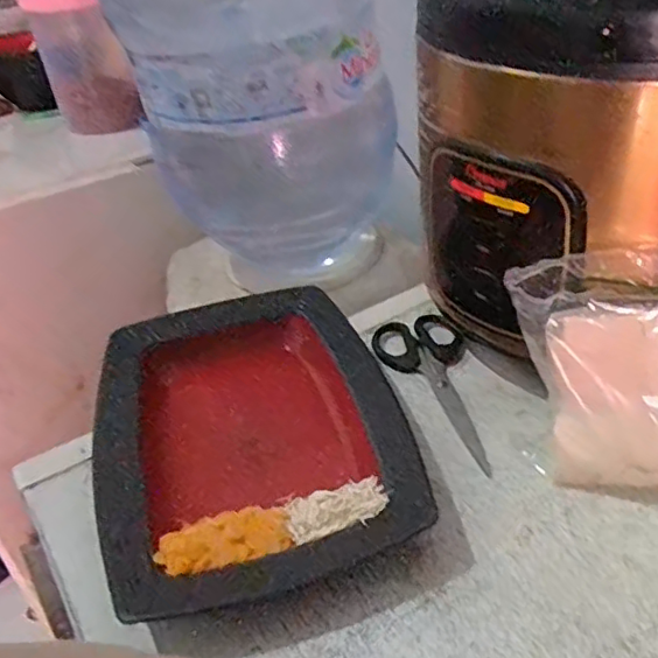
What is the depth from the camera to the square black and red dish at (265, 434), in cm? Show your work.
Edges: (92, 498), (411, 425)
True span across the view ≈ 20.1 cm
Span in pixels = √((411 - 92)² + (498 - 425)²) = 327 px
Focal length ≈ 680 px
Depth = focal length × true span / span in pixels = 680 × 20.1 / 327 = 41.8 cm
